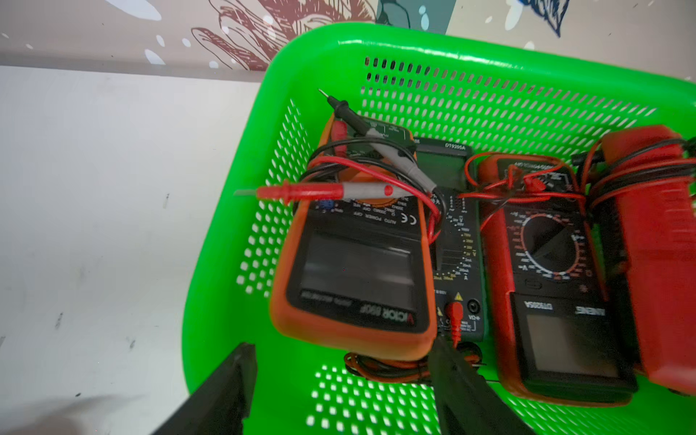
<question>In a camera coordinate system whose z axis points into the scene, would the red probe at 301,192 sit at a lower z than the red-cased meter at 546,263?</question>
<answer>Yes.</answer>
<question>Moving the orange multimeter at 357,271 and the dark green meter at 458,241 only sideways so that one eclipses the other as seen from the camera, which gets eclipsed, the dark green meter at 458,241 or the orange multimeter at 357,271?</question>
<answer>The dark green meter.</answer>
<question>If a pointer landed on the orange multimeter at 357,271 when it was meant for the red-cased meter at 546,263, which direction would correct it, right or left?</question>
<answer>Right.</answer>
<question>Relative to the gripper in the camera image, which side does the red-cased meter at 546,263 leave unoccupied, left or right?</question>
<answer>Left.</answer>
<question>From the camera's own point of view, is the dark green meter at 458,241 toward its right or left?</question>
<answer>Right.</answer>
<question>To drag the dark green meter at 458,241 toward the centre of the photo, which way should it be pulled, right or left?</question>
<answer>Left.</answer>
